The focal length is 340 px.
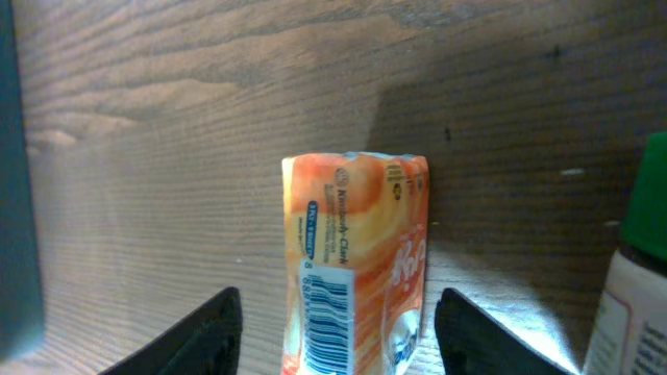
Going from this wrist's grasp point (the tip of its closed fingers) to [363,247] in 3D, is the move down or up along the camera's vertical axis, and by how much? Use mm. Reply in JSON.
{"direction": "up", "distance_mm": 20}

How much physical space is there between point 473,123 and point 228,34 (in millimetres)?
119

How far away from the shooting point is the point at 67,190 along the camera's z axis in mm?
252

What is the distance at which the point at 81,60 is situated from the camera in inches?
8.84

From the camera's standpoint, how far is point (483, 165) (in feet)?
0.363

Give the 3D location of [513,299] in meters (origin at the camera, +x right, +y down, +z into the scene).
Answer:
(0.058, 0.037, 0.110)

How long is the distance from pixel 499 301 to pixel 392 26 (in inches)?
4.02

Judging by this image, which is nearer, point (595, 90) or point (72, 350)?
point (595, 90)

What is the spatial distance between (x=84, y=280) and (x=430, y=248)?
0.262 meters

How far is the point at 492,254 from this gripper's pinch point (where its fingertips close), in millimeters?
57

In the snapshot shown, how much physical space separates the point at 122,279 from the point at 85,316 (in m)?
0.067

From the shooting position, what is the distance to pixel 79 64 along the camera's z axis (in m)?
0.226

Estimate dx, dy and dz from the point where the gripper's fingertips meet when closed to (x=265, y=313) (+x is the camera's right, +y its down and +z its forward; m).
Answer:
(-0.033, 0.027, 0.069)

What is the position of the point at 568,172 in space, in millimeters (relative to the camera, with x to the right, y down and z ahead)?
(69, -5, 99)

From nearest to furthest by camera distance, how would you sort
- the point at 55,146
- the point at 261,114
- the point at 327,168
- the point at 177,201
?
1. the point at 327,168
2. the point at 261,114
3. the point at 177,201
4. the point at 55,146

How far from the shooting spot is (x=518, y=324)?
110 mm

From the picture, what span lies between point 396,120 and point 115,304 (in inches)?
9.13

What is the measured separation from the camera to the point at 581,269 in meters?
0.100

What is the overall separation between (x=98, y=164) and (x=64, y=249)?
91 mm

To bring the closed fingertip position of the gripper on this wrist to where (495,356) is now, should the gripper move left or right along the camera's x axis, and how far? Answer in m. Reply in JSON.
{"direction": "right", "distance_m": 0.030}

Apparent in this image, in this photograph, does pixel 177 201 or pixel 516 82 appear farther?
pixel 177 201

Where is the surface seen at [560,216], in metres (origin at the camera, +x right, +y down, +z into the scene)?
(0.068, 0.009, 0.101)

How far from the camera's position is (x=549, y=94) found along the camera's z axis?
0.100 meters

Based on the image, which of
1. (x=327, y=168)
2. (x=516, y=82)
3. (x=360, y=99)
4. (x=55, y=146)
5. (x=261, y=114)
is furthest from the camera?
(x=55, y=146)

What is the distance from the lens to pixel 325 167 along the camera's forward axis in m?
0.079

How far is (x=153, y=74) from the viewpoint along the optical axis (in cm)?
18.9

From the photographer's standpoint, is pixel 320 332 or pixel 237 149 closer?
pixel 320 332
